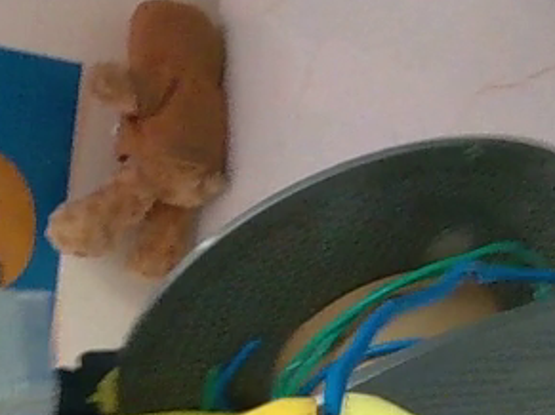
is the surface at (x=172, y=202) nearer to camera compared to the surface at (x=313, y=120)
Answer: no
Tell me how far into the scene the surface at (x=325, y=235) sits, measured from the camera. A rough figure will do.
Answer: Looks like 23 centimeters.
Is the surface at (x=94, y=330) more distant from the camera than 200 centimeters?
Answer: no
